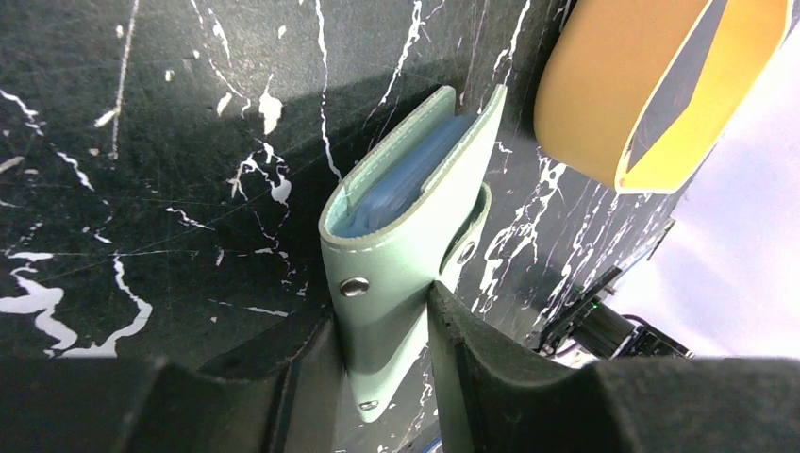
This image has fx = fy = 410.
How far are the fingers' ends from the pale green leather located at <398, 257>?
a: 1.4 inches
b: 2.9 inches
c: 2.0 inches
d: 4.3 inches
c
